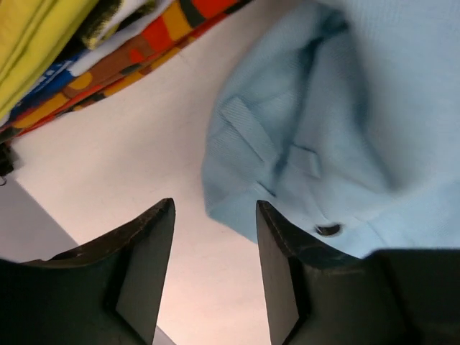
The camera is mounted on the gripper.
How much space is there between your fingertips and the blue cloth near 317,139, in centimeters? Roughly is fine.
I'd put it at 7 centimeters.

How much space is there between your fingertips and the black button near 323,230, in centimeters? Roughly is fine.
I'd put it at 8 centimeters.

